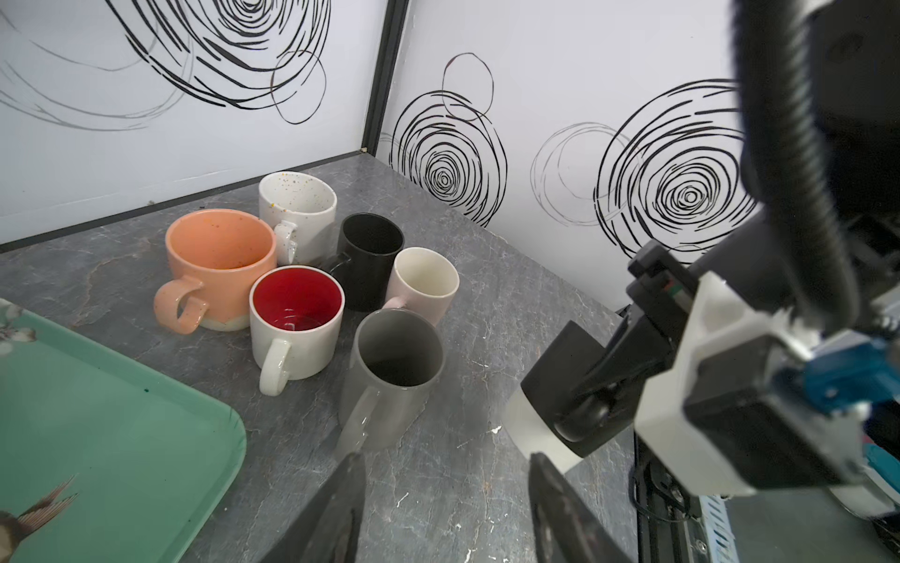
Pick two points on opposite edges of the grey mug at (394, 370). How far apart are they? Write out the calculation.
True size ≈ 12.8 cm
Endpoints: (375, 449), (409, 311)
Size in pixels = √((409 - 375)² + (449 - 311)²) = 142 px
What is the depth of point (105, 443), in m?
0.24
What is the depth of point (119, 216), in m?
0.40
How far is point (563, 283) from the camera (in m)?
0.68
